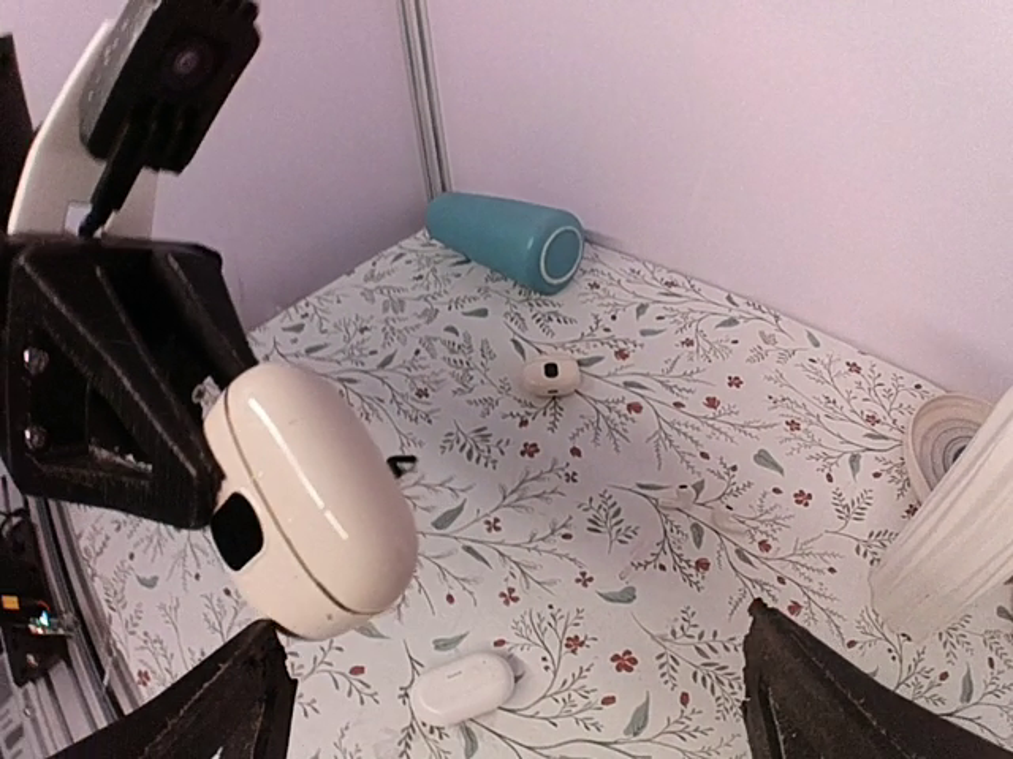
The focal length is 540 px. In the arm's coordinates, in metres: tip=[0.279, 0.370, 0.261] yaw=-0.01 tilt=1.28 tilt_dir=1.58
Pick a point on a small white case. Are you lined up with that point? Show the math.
Small white case: pixel (550, 375)
Where the gripper would land, going straight down: below the picture
Gap right in the picture ≈ 0.021 m
Gap up in the picture ≈ 0.340 m
Picture right, in the arm's axes = (cos(yaw), sin(yaw)) = (cos(-0.01), sin(-0.01)) = (1.000, -0.010)
Picture up, in the arm's axes = (-sin(yaw), cos(yaw)) = (0.010, 1.000)
Move = gap right × picture right + gap up × picture up = 0.021 × (1.000, -0.010) + 0.340 × (0.010, 1.000) = (0.024, 0.340) m
New position = tip + move = (0.279, 0.370) + (0.024, 0.340) = (0.303, 0.710) m
Distance to move = √(0.024² + 0.340²) = 0.341 m
Lined up (within 0.02 m)? 0.341 ≥ 0.02, so no
